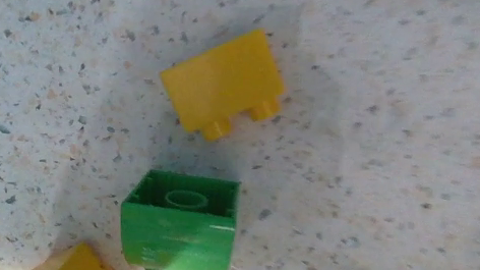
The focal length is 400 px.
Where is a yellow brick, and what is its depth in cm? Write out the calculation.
Pixel: (225, 84)
Edge pixels: (175, 109), (277, 68)
Span in the image = √((277 − 175)² + (109 − 68)²) = 110 px
Actual span ≈ 3.1 cm
Depth = focal length × actual span ÷ span in the image = 400 × 3.1 ÷ 110 = 11.3 cm
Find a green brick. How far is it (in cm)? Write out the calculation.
Pixel: (180, 222)
Edge pixels: (120, 216), (234, 234)
Span in the image = √((234 − 120)² + (234 − 216)²) = 115 px
Actual span ≈ 3.1 cm
Depth = focal length × actual span ÷ span in the image = 400 × 3.1 ÷ 115 = 10.8 cm
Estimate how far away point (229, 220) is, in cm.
10.6
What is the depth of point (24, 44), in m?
0.127
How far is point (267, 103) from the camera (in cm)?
11.5
